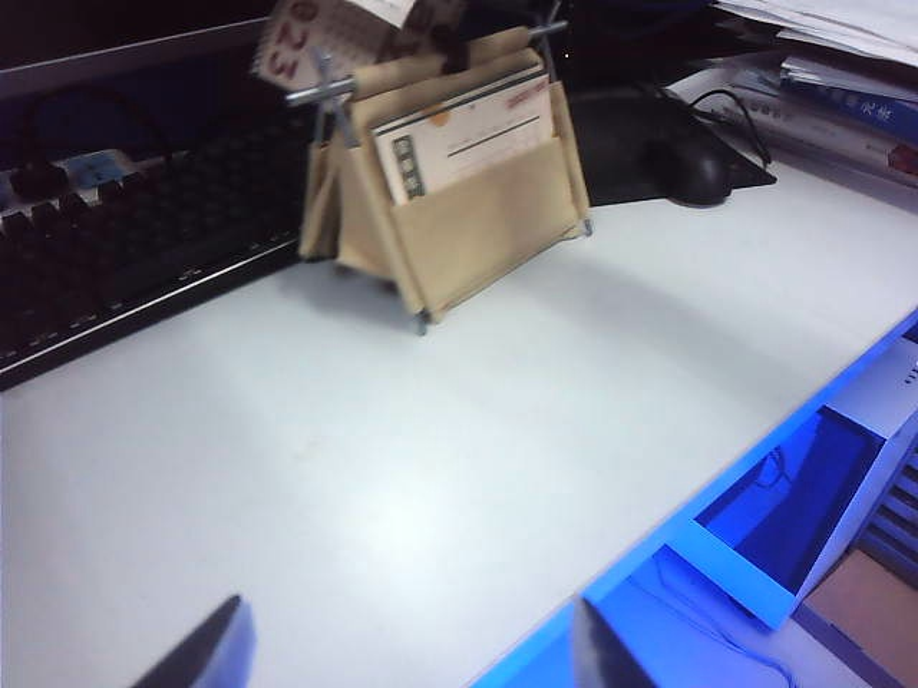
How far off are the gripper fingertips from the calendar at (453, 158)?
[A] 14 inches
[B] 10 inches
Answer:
A
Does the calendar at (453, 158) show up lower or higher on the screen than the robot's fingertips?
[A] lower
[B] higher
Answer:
B
